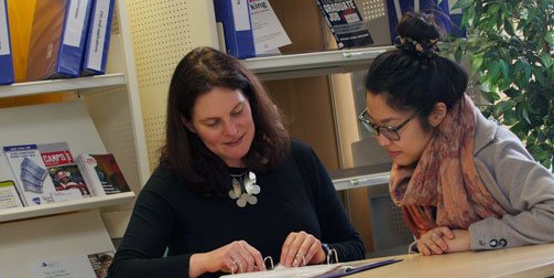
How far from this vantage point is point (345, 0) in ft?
11.4

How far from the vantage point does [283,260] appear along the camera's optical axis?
226 centimetres

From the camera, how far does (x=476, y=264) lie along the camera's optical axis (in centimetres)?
178

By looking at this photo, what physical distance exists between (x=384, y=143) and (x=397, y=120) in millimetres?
60

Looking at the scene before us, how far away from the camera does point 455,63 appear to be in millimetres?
2253

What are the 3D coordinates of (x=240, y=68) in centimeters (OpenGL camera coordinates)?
(-10, 19, -261)

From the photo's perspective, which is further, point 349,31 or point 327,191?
point 349,31

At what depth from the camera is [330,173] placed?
3398mm

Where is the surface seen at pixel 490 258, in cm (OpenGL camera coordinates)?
(40, -22, -185)

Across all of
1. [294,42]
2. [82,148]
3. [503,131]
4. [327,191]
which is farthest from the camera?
[294,42]

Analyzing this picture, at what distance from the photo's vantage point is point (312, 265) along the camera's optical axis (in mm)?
2315

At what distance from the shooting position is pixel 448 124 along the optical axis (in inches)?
86.2

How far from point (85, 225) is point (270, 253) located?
892mm

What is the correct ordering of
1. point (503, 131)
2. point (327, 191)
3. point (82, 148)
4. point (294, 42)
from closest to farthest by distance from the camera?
point (503, 131) → point (327, 191) → point (82, 148) → point (294, 42)

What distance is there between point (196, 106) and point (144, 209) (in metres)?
0.29

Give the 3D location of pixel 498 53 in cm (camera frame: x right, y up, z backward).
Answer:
(73, 28, -323)

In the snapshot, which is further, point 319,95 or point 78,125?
point 319,95

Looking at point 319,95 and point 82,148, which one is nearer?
point 82,148

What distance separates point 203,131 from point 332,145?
1.33 meters

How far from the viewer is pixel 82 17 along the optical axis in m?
3.02

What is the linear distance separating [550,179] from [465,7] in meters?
1.38

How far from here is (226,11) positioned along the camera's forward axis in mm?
3109

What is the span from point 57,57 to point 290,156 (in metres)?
0.81
